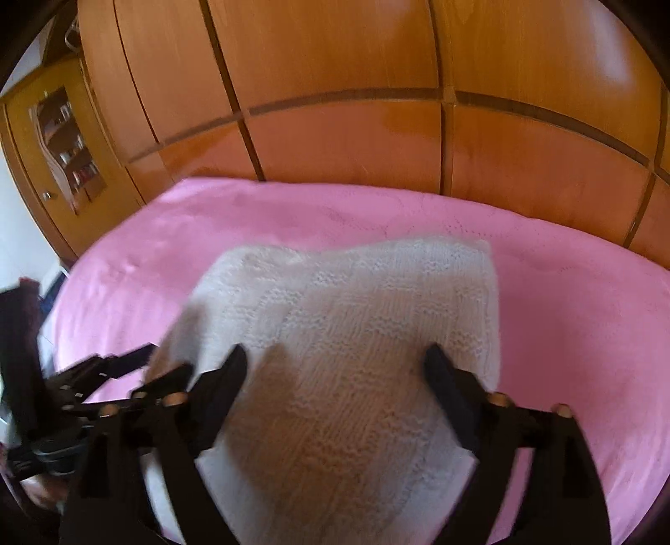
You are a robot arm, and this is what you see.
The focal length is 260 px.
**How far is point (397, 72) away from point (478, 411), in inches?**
About 15.3 in, straight-line.

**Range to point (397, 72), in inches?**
Roughly 10.3 in from the viewpoint.

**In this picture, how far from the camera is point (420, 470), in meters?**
Estimated at 0.076 m.

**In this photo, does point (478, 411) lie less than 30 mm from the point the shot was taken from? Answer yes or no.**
No.

